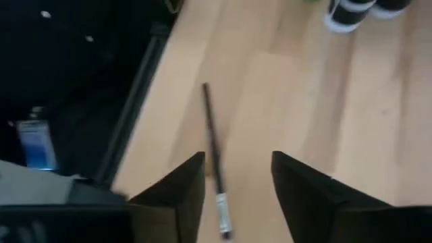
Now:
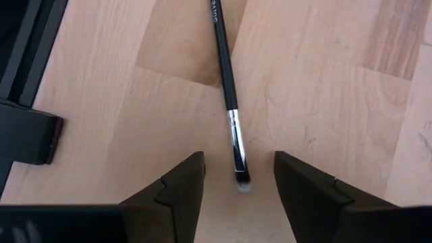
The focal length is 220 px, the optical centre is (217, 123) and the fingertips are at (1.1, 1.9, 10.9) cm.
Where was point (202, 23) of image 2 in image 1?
[205, 139]
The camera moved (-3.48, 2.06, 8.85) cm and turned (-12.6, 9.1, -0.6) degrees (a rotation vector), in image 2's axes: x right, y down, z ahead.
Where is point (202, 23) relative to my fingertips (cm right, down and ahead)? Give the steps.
In image 1: (205, 139)
Lens distortion: small
With the camera's turn undone = (205, 139) rotated by (12.6, -9.1, 0.6) degrees = (169, 90)
Shift in y = 90 - 23 = 67 px
Pixels from centre = 90 - 123 = -33 px
Depth = (focal length * move down - pixels from centre * move ahead) / shift = (220 * 2.06 - (-33) * 8.85) / 67 = (453.2 - (-292.05)) / 67 = 745.25 / 67 = 11.1 cm
Right of the camera = (x - centre x) * depth / focal length = (202 - 217) * 11.1 / 220 = -0.8 cm
Down from the camera = (y - centre y) * depth / focal length = (23 - 123) * 11.1 / 220 = -5.0 cm
Offset = (right, down, depth) - fingertips = (-0.8, -5.0, 11.1) - (1.1, 1.9, 10.9) = (-1.9, -6.9, 0.2) cm
Would closing now pinch that exact spot? no
